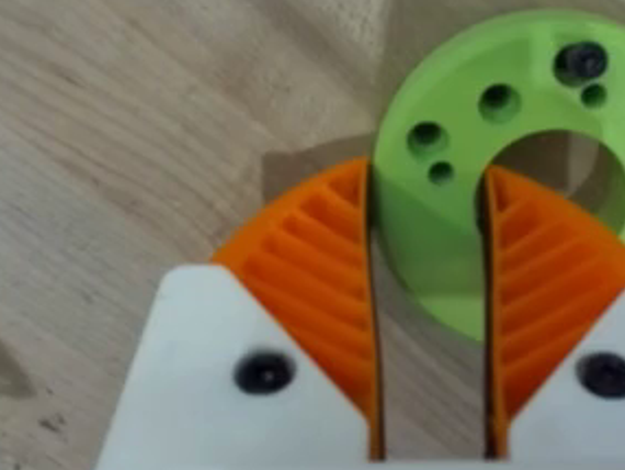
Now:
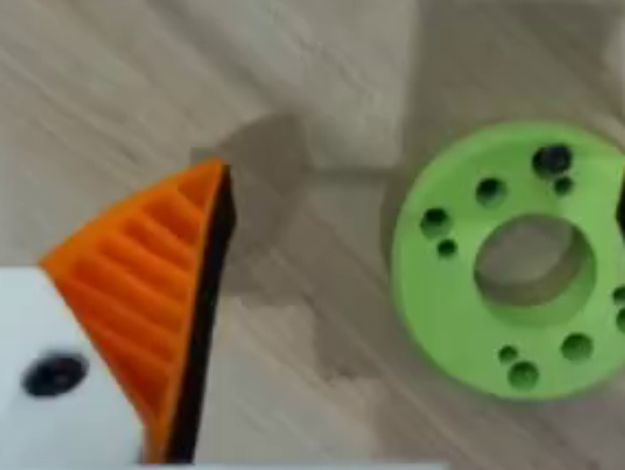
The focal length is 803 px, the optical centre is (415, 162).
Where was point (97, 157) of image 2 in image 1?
[21, 77]
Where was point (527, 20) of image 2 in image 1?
out of view
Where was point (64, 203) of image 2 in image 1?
out of view
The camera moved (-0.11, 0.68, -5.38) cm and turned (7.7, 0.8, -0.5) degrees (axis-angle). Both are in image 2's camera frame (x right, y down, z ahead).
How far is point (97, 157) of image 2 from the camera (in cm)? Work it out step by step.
Match in image 1: (21, 77)
Lens distortion: small
Corrected for the turn = (21, 77) rotated by (-7.7, -0.8, 0.5) degrees = (9, 182)
Parallax in x = 9 - 97 = -88 px
Pixels from centre = 9 - 415 = -406 px
Depth = (focal length * move right - pixels from centre * move ahead) / parallax = (803 * (-0.11) - (-406) * (-5.38)) / (-88) = (-88.33 - 2184.28) / (-88) = -2272.61 / (-88) = 25.8 cm
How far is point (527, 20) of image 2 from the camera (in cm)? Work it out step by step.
Match in image 1: out of view, so can't triangulate
Depth by eye: about 24.9 cm
